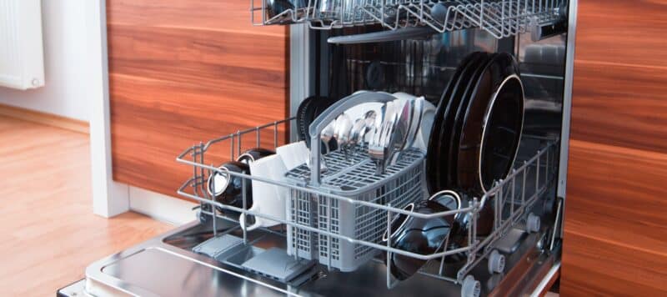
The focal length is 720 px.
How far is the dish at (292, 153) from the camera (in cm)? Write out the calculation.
Opposite edges: (281, 159), (309, 149)
Real span ~ 3.8 cm
Span in the image = sqrt((309 - 281)**2 + (159 - 149)**2) = 30 px
Depth = focal length * real span / span in the image = 720 * 3.8 / 30 = 91.2 cm
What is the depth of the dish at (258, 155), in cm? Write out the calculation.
Opposite edges: (237, 161), (269, 149)
Real span ~ 5.1 cm
Span in the image = sqrt((269 - 237)**2 + (161 - 149)**2) = 34 px
Depth = focal length * real span / span in the image = 720 * 5.1 / 34 = 108.0 cm
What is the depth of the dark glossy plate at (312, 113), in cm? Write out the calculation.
Opposite edges: (325, 96), (300, 140)
Real span ~ 8.7 cm
Span in the image = sqrt((325 - 300)**2 + (140 - 96)**2) = 51 px
Depth = focal length * real span / span in the image = 720 * 8.7 / 51 = 122.8 cm
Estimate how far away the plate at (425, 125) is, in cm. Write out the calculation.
Opposite edges: (430, 102), (419, 149)
Real span ~ 6.7 cm
Span in the image = sqrt((430 - 419)**2 + (149 - 102)**2) = 48 px
Depth = focal length * real span / span in the image = 720 * 6.7 / 48 = 100.5 cm
